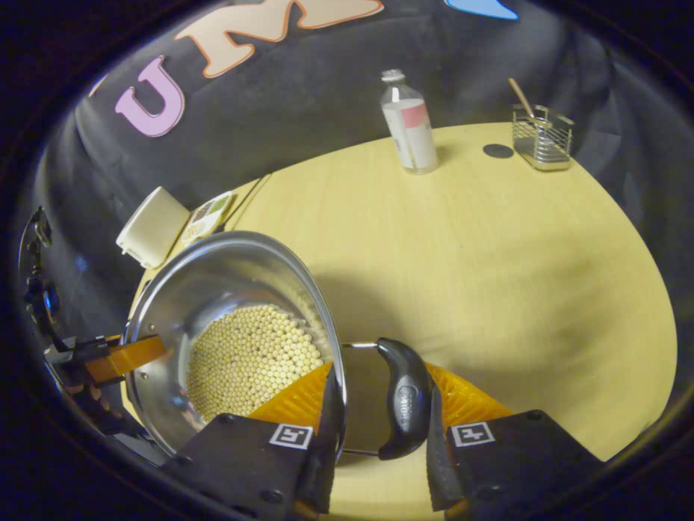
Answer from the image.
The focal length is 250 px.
Which of the point at 279,125 and the point at 502,324 is at the front, depth-wise? -> The point at 502,324
How far is the point at 502,324 away from the point at 224,120? (in cm) Round it. -> Roughly 64 centimetres
dist the point at 400,285 to the point at 551,273? (in cm) Round it. -> Roughly 16 centimetres
How far from the camera would you say the point at 321,199 is? (in cm) Round it. -> Roughly 39 centimetres
Which is the more faraway one, the point at 224,120 or the point at 400,285? -> The point at 224,120
